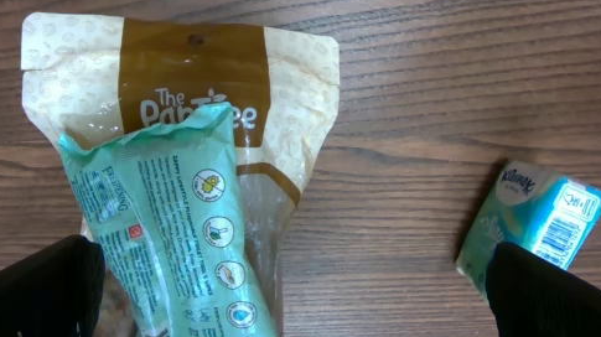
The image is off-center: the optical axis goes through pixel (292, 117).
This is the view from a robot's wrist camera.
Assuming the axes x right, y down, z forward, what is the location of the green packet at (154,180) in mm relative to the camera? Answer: (-54, 25, 158)
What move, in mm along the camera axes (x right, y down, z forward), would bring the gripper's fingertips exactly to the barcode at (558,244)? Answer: (129, 27, 96)
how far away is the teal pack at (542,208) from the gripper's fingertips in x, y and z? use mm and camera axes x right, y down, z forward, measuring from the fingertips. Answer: (123, 11, 99)
